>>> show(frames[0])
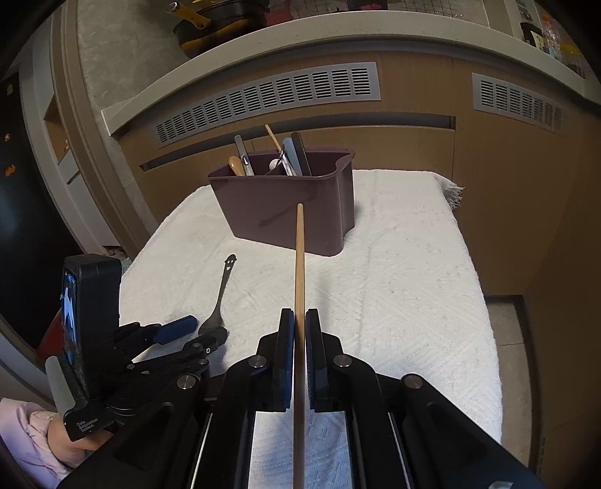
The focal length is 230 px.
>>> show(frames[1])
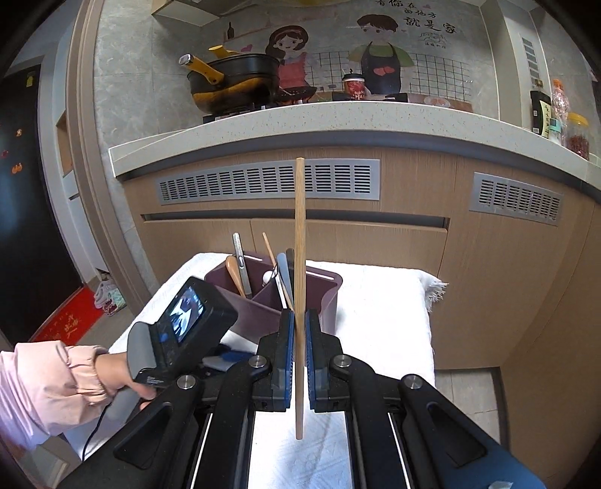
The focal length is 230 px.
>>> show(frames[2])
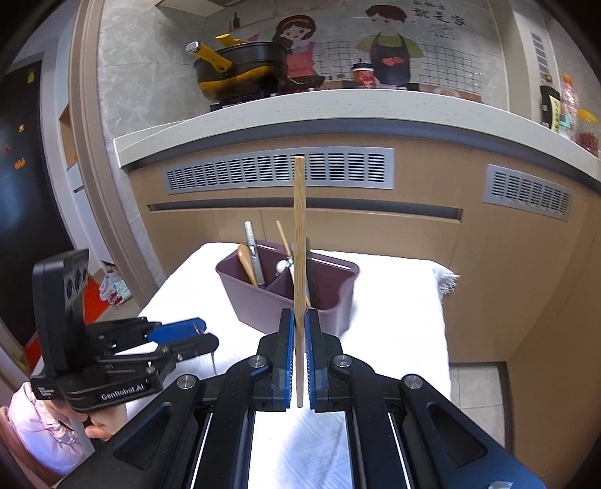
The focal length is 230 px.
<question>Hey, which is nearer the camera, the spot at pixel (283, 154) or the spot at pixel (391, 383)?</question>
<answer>spot at pixel (391, 383)</answer>
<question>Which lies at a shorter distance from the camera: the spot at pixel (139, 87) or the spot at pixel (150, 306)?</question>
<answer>spot at pixel (150, 306)</answer>
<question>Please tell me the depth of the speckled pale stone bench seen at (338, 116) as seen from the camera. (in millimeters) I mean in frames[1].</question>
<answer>339</answer>
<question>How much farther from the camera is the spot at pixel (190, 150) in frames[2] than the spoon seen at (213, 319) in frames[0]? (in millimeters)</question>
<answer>246</answer>
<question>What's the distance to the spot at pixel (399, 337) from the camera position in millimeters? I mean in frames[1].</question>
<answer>320</answer>
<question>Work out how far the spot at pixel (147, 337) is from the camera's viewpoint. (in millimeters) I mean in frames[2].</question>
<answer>168</answer>
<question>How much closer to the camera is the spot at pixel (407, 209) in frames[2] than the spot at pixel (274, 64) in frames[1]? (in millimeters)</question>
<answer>135</answer>
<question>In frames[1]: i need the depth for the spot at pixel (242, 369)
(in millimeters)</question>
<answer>72</answer>
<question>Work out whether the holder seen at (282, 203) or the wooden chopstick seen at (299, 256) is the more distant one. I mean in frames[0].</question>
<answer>holder</answer>
